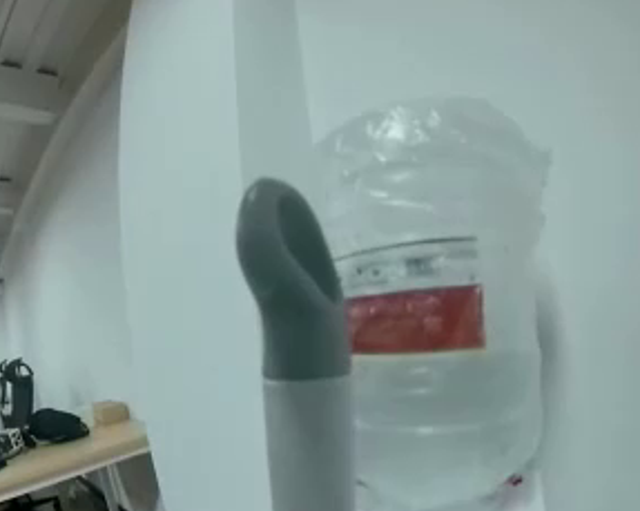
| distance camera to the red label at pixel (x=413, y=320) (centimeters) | 29.1 |
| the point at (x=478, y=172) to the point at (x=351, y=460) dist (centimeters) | 30.2 |
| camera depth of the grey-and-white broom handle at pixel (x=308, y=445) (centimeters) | 6.7 |
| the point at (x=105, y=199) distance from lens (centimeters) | 173.4 |
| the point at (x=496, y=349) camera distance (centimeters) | 27.8 |
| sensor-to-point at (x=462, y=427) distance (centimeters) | 27.1 |
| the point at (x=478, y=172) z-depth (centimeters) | 30.6 |
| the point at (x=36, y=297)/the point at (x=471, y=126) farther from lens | point at (x=36, y=297) |
